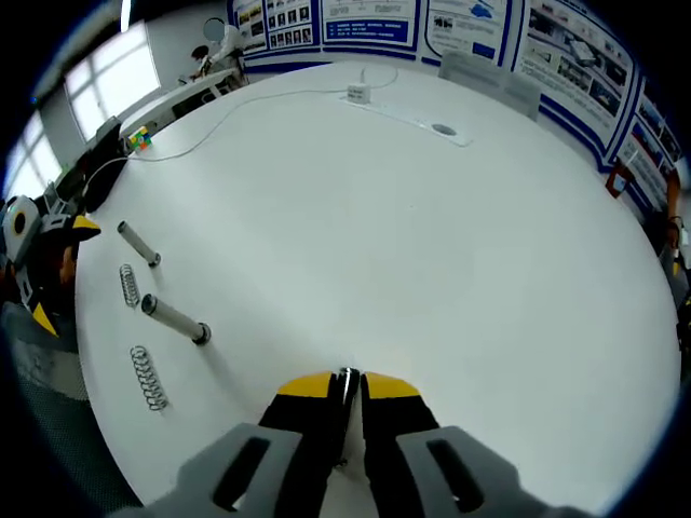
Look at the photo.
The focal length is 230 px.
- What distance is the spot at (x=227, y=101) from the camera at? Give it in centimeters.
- 43.4 cm
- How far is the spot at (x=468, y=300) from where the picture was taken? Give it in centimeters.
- 14.6 cm
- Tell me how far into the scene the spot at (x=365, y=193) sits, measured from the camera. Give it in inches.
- 7.9 in
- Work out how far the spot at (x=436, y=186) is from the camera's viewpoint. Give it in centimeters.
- 21.1 cm
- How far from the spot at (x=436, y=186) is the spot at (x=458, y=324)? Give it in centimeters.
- 14.3 cm
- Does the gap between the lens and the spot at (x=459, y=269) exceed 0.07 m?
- yes
